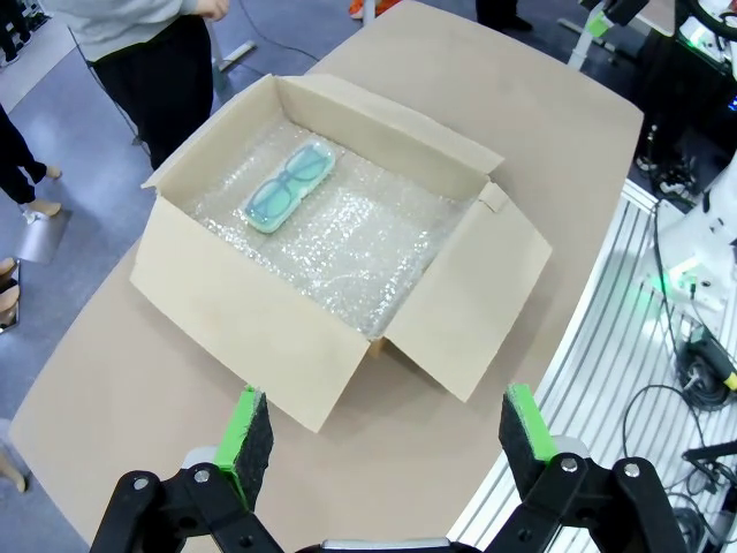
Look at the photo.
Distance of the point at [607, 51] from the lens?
I'd say 215.6 cm.
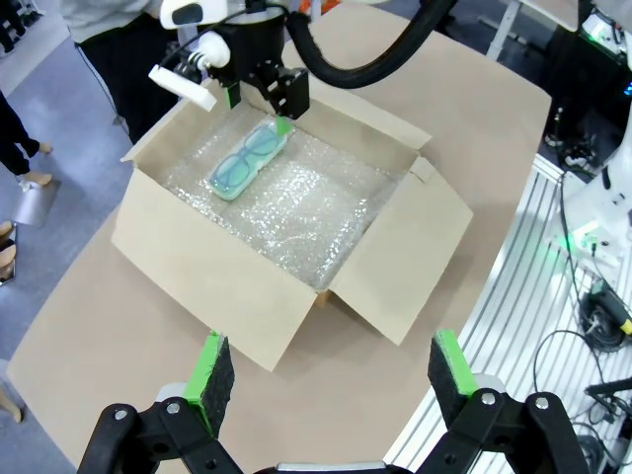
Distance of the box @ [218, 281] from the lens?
I'd say 45.7 cm.
